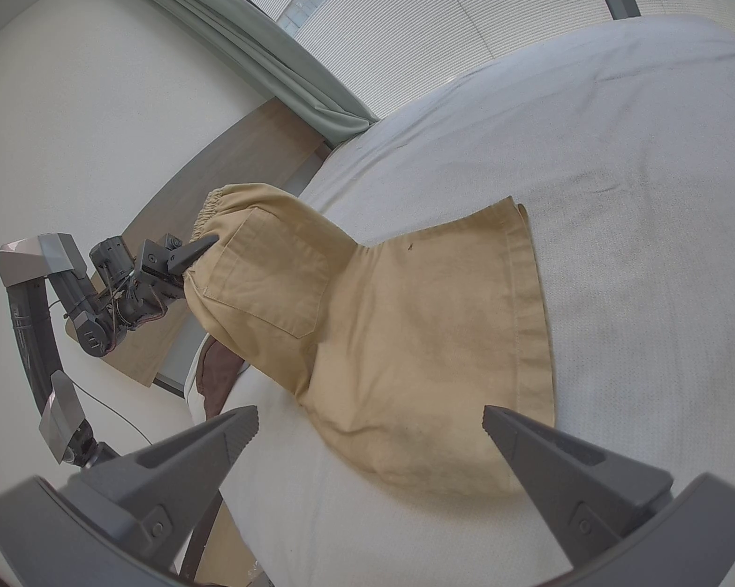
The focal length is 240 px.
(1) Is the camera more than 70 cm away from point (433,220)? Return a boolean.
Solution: False
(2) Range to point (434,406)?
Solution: Roughly 17.3 cm
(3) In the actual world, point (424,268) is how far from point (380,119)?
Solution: Roughly 123.8 cm
